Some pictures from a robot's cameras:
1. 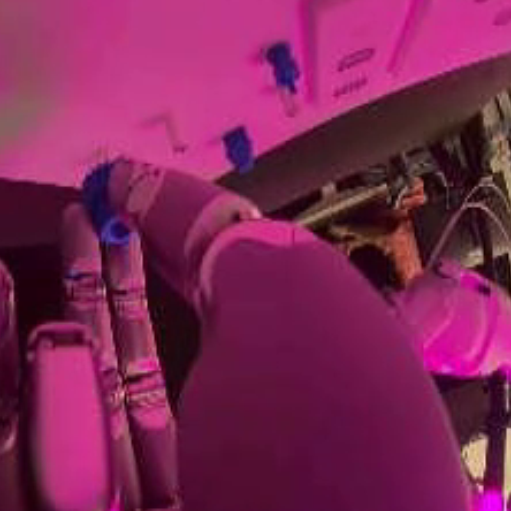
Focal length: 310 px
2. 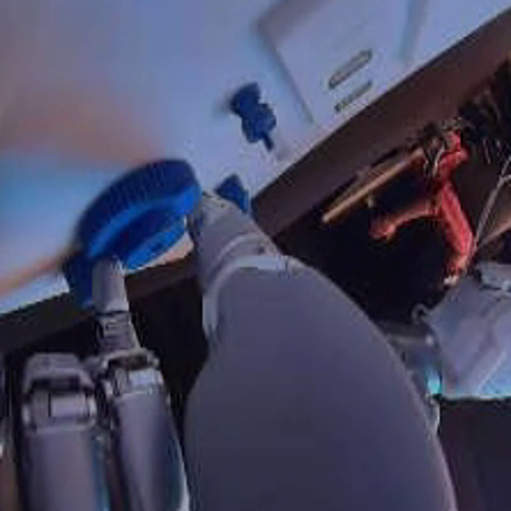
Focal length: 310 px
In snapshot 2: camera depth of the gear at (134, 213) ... 13.0 cm
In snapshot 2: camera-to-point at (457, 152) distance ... 136.3 cm
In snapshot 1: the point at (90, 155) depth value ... 17.7 cm
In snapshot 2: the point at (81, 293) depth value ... 14.3 cm
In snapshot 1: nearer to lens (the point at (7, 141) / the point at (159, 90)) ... the point at (7, 141)
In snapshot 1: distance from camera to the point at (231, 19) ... 12.8 cm
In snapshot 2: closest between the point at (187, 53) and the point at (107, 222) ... the point at (187, 53)
